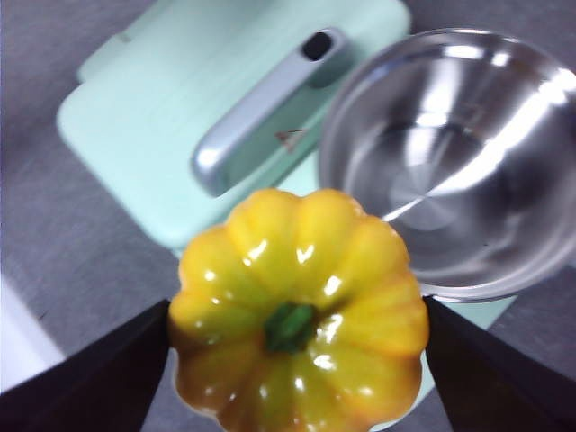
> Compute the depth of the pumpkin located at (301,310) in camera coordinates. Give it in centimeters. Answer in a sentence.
Looking through the camera, the pumpkin located at (301,310) is about 10.0 cm away.
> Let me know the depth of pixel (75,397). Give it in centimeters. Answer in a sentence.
In camera coordinates, pixel (75,397) has a depth of 7.6 cm.
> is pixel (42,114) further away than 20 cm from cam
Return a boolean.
true
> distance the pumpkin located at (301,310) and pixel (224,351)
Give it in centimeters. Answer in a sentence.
The actual distance between the pumpkin located at (301,310) and pixel (224,351) is close to 2.1 cm.
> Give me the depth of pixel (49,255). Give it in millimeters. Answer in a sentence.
From where the picture was taken, pixel (49,255) is about 390 mm away.
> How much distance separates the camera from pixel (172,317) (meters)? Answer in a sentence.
The camera sees pixel (172,317) at a depth of 0.104 m.
